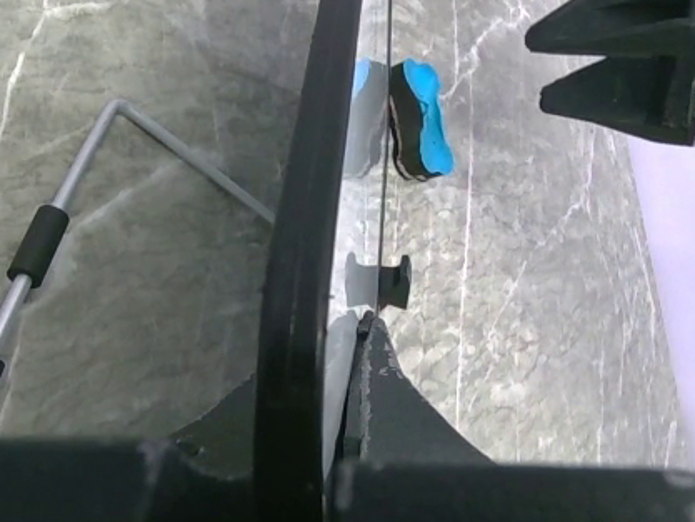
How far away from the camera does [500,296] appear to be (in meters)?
0.47

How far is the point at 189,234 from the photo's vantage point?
276 mm

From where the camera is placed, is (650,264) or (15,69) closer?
(15,69)

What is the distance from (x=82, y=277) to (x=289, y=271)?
18.9cm

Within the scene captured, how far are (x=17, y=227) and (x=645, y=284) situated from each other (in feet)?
2.24

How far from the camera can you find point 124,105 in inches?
10.36

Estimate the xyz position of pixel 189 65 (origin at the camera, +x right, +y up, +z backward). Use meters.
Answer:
(-0.071, 0.087, -0.293)

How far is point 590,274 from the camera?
0.61 m

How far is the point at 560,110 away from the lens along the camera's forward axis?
35.8 cm

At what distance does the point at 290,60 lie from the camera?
1.134 ft

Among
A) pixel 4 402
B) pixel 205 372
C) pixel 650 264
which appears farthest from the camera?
pixel 650 264

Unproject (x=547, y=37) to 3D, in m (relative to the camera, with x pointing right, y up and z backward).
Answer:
(0.096, 0.107, -0.308)

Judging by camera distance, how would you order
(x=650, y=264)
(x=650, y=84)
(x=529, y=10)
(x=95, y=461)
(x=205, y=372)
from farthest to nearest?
(x=650, y=264) > (x=529, y=10) > (x=650, y=84) > (x=205, y=372) > (x=95, y=461)

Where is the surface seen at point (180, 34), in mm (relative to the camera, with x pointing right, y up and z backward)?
(-75, 102, -293)

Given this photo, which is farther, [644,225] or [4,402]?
[644,225]

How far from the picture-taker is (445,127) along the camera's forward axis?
0.46m

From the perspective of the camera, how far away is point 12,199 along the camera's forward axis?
0.22m

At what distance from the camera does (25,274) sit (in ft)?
0.73

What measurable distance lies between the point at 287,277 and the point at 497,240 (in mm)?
428

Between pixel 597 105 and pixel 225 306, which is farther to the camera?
pixel 597 105

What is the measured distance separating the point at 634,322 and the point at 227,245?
531mm

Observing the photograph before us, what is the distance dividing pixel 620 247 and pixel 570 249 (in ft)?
0.46

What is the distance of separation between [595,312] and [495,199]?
0.19m
